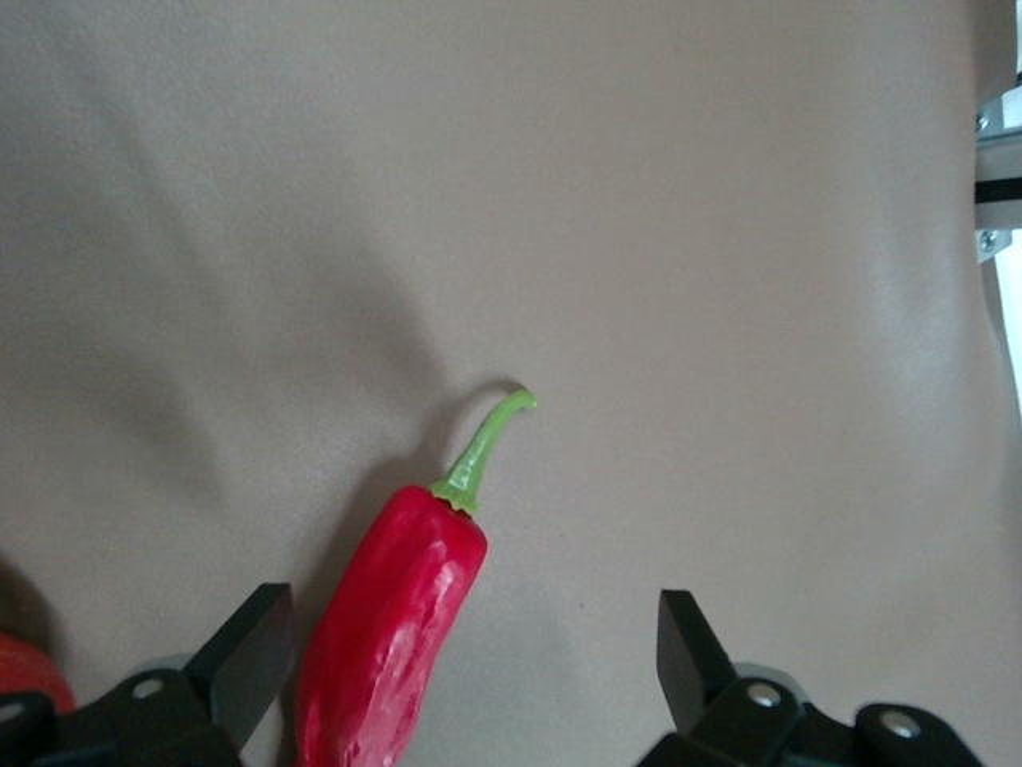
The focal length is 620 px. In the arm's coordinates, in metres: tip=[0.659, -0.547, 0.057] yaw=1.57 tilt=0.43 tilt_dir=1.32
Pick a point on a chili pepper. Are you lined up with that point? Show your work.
Chili pepper: pixel (392, 623)
Going straight down, the gripper lands at: (449, 585)
Gap right in the picture ~ -0.018 m
Gap up in the picture ~ -0.008 m
Picture right, in the arm's axes = (cos(yaw), sin(yaw)) = (cos(1.57), sin(1.57)) = (0.001, 1.000)
Picture up, in the arm's axes = (-sin(yaw), cos(yaw)) = (-1.000, 0.001)
Move = gap right * picture right + gap up * picture up = -0.018 * (0.001, 1.000) + (-0.008) * (-1.000, 0.001) = (0.008, -0.018) m
New position = tip + move = (0.659, -0.547) + (0.008, -0.018) = (0.667, -0.565) m
Distance to move = sqrt(0.008**2 + (-0.018)**2) = 0.01970 m
Lined up (within 0.02 m)? 0.01970 < 0.02, so yes
